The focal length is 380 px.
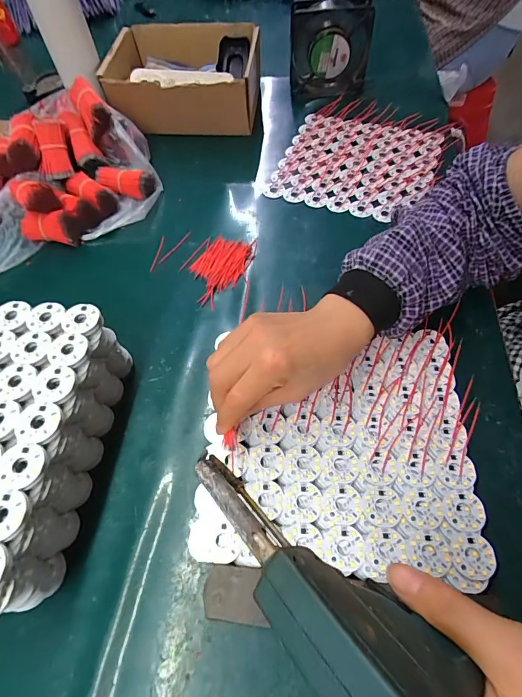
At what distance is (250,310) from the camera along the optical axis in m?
0.426

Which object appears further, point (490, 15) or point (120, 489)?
point (490, 15)

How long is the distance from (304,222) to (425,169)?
19.0cm

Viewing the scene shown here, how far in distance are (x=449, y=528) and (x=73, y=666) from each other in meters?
0.289

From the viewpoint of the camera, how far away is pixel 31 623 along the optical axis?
0.927 feet

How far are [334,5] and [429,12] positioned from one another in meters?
0.657

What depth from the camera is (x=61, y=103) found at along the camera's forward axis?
1.789 feet

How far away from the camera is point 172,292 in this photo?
45.1cm

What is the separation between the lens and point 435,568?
0.276m

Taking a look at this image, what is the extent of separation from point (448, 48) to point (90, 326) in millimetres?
1144

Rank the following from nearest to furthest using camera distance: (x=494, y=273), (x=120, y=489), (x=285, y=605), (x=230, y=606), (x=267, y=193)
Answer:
1. (x=285, y=605)
2. (x=230, y=606)
3. (x=120, y=489)
4. (x=494, y=273)
5. (x=267, y=193)

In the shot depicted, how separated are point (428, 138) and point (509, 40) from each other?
763 mm

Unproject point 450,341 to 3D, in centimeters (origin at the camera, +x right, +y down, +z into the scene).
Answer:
(18.2, -0.6, 36.6)

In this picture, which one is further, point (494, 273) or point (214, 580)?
point (494, 273)

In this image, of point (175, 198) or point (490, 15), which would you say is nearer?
point (175, 198)

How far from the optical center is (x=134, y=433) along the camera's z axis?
0.358 metres

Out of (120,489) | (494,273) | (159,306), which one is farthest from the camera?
(159,306)

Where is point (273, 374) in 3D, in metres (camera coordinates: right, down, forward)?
(0.009, 0.018, 0.267)

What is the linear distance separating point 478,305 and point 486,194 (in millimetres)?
117

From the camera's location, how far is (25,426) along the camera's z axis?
0.274m

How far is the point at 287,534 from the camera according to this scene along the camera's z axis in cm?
29.5

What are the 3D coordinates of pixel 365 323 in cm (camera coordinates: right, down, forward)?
(8.4, -2.0, 30.7)

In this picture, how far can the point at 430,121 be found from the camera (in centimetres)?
58.0
